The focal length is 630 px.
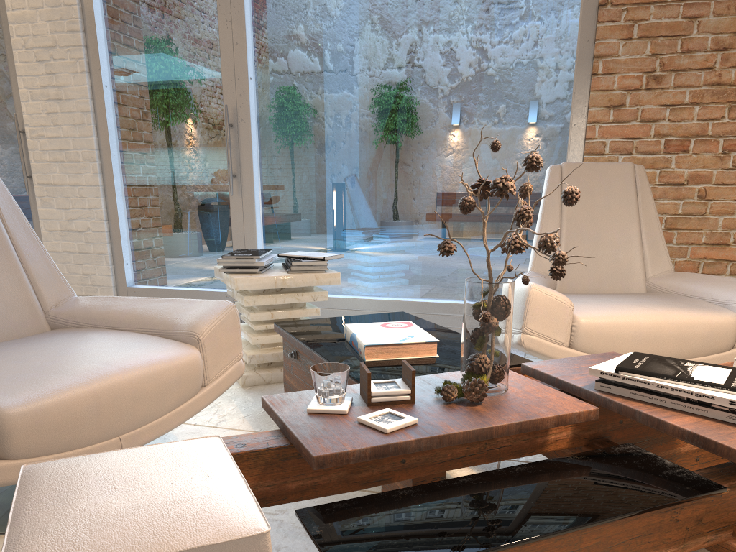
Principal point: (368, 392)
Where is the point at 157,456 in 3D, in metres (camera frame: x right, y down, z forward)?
(-0.37, 0.11, 1.11)

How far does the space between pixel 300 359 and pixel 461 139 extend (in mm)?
1842

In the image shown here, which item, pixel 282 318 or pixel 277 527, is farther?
pixel 282 318

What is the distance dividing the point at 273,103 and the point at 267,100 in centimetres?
4

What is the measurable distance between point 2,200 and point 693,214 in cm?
308

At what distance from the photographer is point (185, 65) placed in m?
3.80

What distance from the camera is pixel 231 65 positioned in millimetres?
3658

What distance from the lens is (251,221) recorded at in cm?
391

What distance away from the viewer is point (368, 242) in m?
3.80

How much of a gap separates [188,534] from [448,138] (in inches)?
124

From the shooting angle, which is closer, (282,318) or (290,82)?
(282,318)

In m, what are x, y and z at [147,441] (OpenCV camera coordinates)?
(-0.62, 0.14, 1.75)

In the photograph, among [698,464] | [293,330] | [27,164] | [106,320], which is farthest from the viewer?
[27,164]

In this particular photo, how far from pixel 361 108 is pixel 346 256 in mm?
841

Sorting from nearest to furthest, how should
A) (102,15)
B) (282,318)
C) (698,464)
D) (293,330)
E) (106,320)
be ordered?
(698,464), (106,320), (293,330), (282,318), (102,15)

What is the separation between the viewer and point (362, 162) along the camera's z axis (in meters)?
3.67

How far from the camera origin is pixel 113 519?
90 centimetres

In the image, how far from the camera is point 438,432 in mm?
1307

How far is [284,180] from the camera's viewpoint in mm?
3835

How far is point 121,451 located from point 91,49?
3.73 m

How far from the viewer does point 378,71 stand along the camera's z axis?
350 cm

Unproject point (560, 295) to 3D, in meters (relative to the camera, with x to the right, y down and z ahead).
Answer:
(0.71, -0.36, 2.32)

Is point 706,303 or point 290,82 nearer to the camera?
point 706,303
